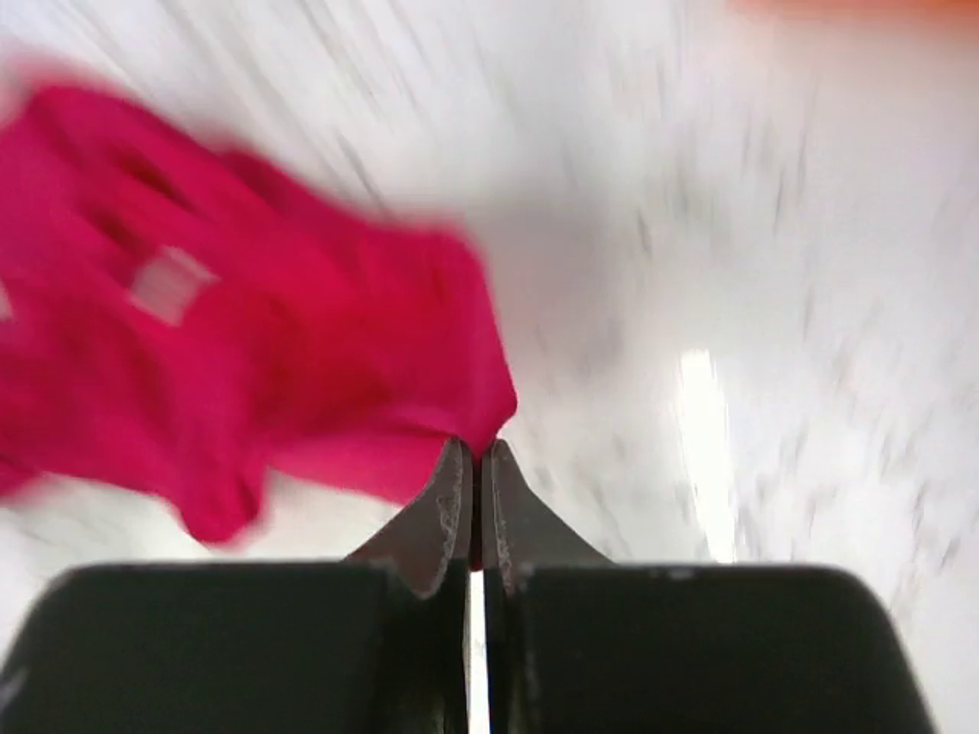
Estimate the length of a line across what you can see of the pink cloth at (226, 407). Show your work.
Actual span ≈ 24.4 cm
Edges: (197, 537), (280, 172)
Span in the image = √((280 - 197)² + (537 - 172)²) = 374 px
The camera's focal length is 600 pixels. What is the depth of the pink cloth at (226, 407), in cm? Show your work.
Depth = focal length × actual span / span in the image = 600 × 24.4 / 374 = 39.1 cm
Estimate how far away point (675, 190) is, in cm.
34.8
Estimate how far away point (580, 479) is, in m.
0.372
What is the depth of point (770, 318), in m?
0.339
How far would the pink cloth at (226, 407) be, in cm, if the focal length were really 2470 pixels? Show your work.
Depth = focal length × actual span / span in the image = 2470 × 24.4 / 374 = 161.1 cm
